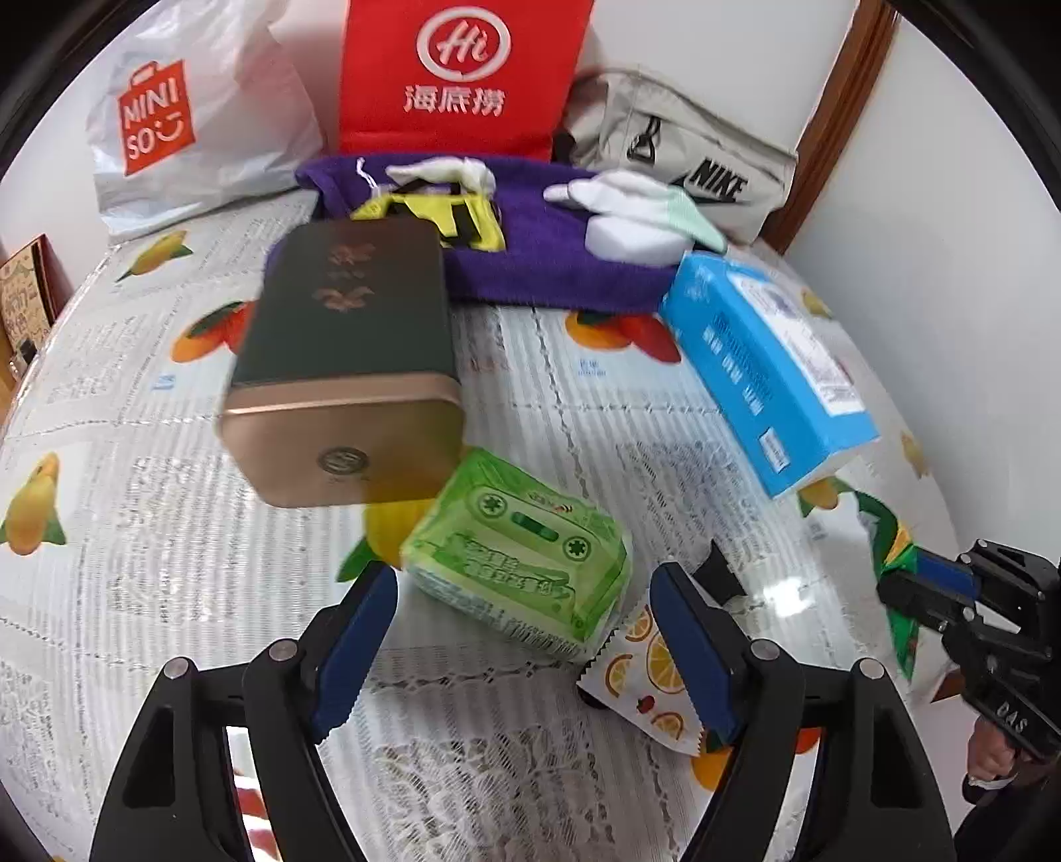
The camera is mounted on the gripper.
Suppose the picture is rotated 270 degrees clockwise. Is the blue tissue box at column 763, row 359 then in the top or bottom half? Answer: top
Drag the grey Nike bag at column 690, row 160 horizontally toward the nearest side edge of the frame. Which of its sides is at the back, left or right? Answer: left
